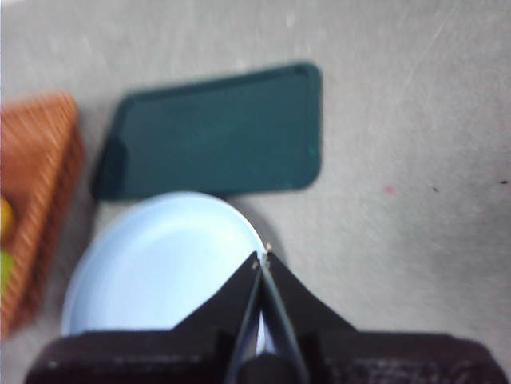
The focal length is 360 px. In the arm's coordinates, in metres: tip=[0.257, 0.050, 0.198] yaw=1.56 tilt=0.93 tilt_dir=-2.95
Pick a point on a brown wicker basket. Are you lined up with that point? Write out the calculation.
Brown wicker basket: pixel (41, 143)
Where the gripper would land if lowered vertically: (321, 337)
Gap right in the picture: about -0.338 m
Gap up in the picture: about 0.243 m
Picture right, in the arm's axes = (cos(yaw), sin(yaw)) = (cos(1.56), sin(1.56)) = (0.011, 1.000)
Picture up, in the arm's axes = (-sin(yaw), cos(yaw)) = (-1.000, 0.011)
Move = gap right * picture right + gap up * picture up = -0.338 * (0.011, 1.000) + 0.243 * (-1.000, 0.011) = (-0.247, -0.335) m
Goal = tip + move = (0.257, 0.050) + (-0.247, -0.335) = (0.010, -0.285) m
Distance to move = sqrt((-0.247)^2 + (-0.335)^2) = 0.416 m
Lined up (within 0.02 m)? 0.416 >= 0.02, so no
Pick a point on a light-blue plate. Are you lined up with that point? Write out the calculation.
Light-blue plate: pixel (164, 259)
Where the gripper would land if lowered vertically: (321, 337)
Gap right in the picture: about -0.150 m
Gap up in the picture: about 0.077 m
Picture right, in the arm's axes = (cos(yaw), sin(yaw)) = (cos(1.56), sin(1.56)) = (0.011, 1.000)
Picture up, in the arm's axes = (-sin(yaw), cos(yaw)) = (-1.000, 0.011)
Move = gap right * picture right + gap up * picture up = -0.150 * (0.011, 1.000) + 0.077 * (-1.000, 0.011) = (-0.079, -0.149) m
Goal = tip + move = (0.257, 0.050) + (-0.079, -0.149) = (0.178, -0.099) m
Distance to move = sqrt((-0.079)^2 + (-0.149)^2) = 0.169 m
Lined up (within 0.02 m)? 0.169 >= 0.02, so no
